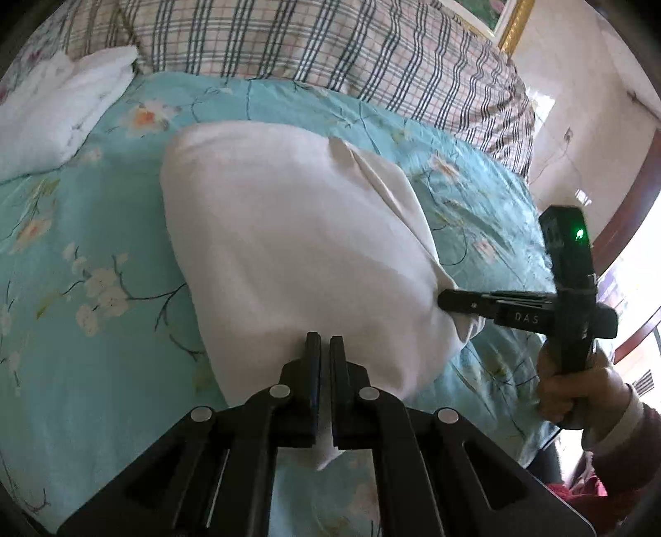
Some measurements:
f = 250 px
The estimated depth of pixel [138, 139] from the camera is 245 millimeters.
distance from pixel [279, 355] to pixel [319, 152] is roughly 223 millimeters
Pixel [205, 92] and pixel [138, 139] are 178 millimeters apart.
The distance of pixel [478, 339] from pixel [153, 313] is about 304 millimeters.
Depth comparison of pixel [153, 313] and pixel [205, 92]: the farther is pixel [205, 92].
